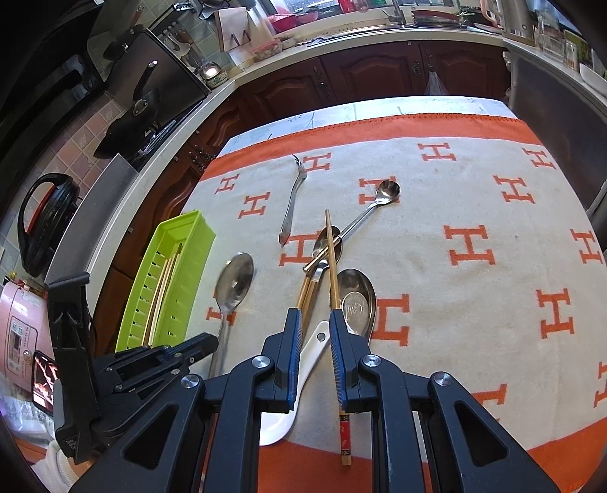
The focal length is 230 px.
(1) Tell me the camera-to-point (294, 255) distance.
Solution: About 25.0 centimeters.
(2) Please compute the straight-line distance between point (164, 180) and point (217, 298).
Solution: About 43.0 centimeters.
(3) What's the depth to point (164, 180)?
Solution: About 48.0 centimeters.
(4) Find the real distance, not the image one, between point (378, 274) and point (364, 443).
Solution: About 14.9 centimeters.
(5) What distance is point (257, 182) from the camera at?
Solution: About 35.1 centimeters.
